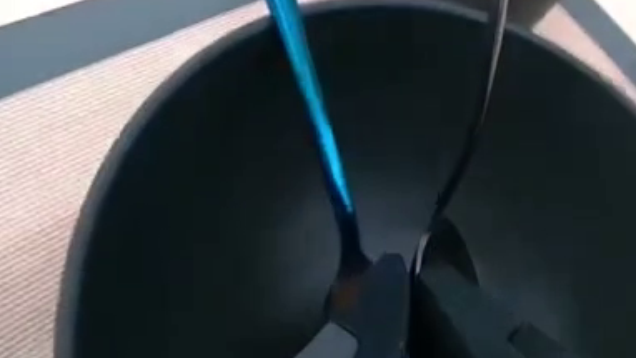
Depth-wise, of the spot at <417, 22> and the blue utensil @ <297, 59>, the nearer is the blue utensil @ <297, 59>.
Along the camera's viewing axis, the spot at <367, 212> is 6.3 inches out.
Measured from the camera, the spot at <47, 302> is 6.1 inches away.
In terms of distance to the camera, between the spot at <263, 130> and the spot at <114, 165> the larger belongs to the spot at <263, 130>.
